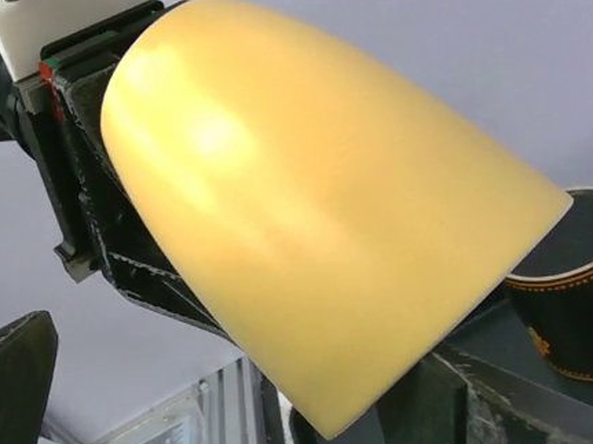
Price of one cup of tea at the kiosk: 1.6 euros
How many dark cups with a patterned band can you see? There is one dark cup with a patterned band.
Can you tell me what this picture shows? A smooth, pale yellow object with a rounded end and a flat end fills the middle of a tilted close-up view, with black gripper parts around it, a dark decorated cup at the right and a pale grey surface behind.
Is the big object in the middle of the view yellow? Yes, the big object in the middle is yellow.
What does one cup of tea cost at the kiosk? One cup of tea costs 1.6 euros.
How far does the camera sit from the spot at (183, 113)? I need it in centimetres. 12.0
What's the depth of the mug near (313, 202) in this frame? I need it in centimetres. 10.8
